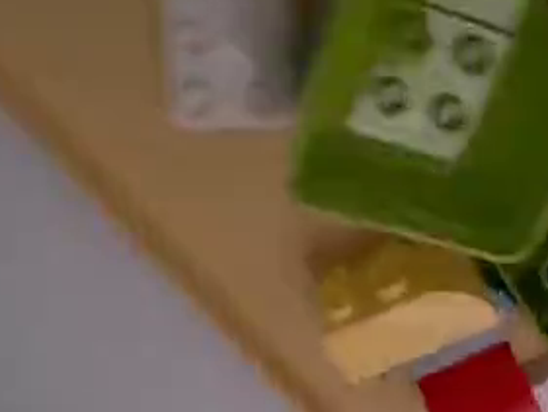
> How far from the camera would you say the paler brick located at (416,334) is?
Around 21.3 cm.
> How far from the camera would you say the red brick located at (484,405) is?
Around 23.1 cm.
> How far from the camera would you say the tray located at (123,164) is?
Around 22.2 cm.
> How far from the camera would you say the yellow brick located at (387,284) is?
Around 21.2 cm.
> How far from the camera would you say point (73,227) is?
Around 23.5 cm.
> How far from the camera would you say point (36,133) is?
Around 21.6 cm.
